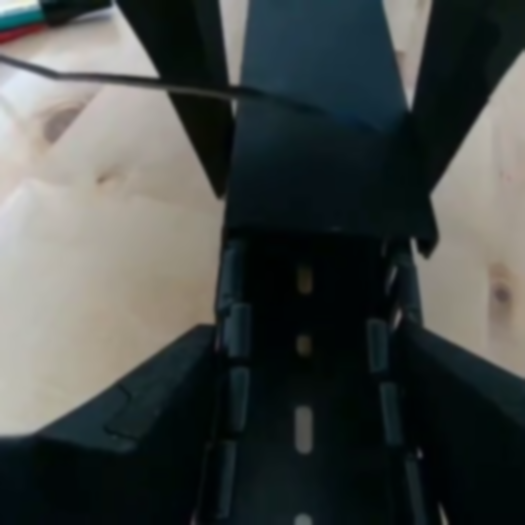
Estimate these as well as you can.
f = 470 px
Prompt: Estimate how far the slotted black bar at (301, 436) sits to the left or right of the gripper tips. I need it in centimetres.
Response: left 0.4cm

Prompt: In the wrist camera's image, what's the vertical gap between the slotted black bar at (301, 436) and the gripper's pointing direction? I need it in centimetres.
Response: down 0.8cm

